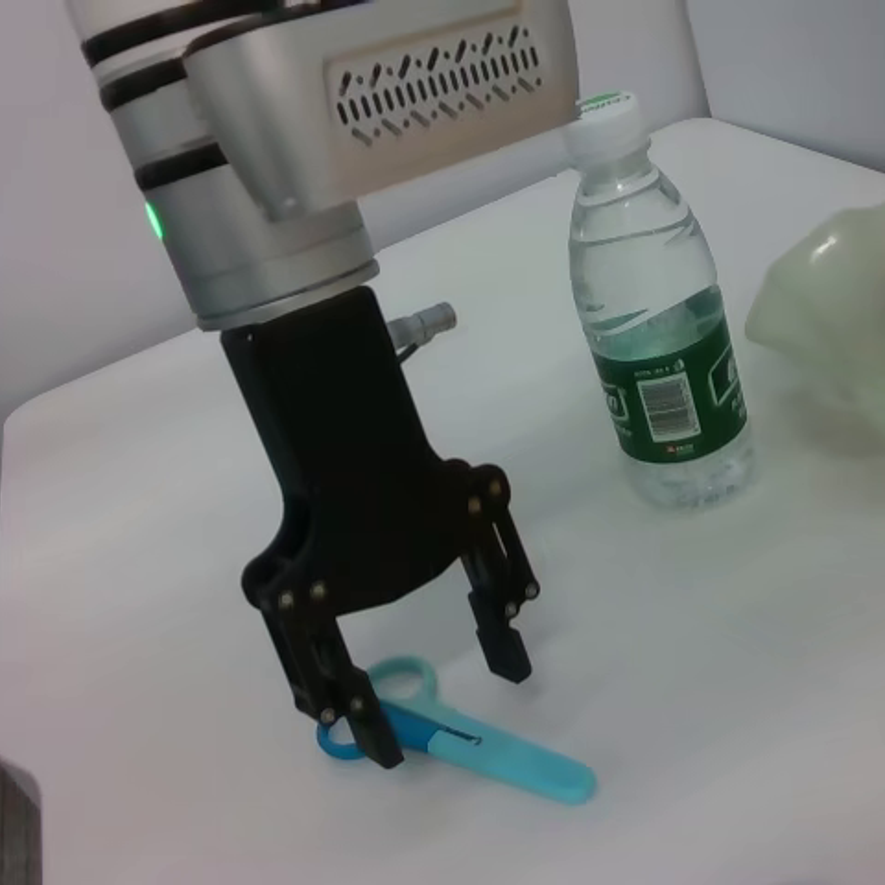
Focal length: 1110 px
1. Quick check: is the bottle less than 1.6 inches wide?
no
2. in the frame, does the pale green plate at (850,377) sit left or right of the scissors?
right
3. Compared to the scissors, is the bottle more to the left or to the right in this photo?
right
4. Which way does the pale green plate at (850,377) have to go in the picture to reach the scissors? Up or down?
down
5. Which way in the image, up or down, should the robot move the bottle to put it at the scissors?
down
